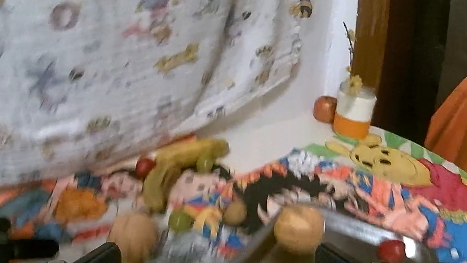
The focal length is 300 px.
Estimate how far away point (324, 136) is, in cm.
58.9
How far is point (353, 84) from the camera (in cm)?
48.0
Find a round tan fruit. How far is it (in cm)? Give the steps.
Position in the image: (298, 229)
Opposite edges: (273, 229), (324, 229)
Apparent size = 324 - 273 = 51 px
Physical size ≈ 5.3 cm
Depth = focal length · physical size / apparent size = 300 · 5.3 / 51 = 31.2 cm
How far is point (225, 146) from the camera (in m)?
0.49
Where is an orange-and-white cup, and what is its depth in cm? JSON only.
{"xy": [355, 114], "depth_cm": 55.0}
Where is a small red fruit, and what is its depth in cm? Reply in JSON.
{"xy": [391, 250], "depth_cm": 27.7}
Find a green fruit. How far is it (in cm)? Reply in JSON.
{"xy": [182, 219], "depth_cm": 33.3}
